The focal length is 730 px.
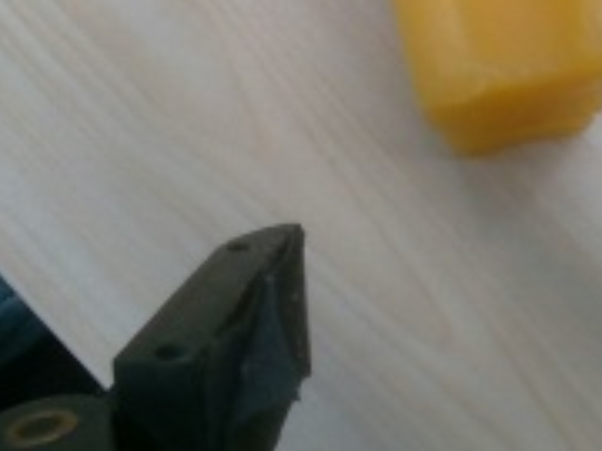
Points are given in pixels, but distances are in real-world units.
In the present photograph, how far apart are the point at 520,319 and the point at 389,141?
4.5 cm

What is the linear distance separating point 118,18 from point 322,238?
61 millimetres

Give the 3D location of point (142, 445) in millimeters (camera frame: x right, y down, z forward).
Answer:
(-14, 21, 73)

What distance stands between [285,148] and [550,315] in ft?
0.208

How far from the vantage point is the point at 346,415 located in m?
0.152

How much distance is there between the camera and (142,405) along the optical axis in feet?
0.236

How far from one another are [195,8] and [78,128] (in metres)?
0.035

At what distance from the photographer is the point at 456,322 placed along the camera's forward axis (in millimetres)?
145

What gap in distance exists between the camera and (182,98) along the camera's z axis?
0.514ft

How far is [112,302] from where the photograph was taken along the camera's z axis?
163mm

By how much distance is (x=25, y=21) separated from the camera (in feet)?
0.539

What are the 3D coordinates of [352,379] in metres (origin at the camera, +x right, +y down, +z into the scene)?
(0.011, 0.032, 0.151)

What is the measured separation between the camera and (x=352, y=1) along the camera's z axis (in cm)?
14.8

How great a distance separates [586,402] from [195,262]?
0.085 metres

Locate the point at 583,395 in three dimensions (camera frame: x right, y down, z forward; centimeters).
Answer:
(5.7, 3.5, 13.9)

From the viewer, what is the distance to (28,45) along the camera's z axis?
6.48 inches

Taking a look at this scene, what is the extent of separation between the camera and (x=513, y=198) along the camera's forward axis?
0.141 m
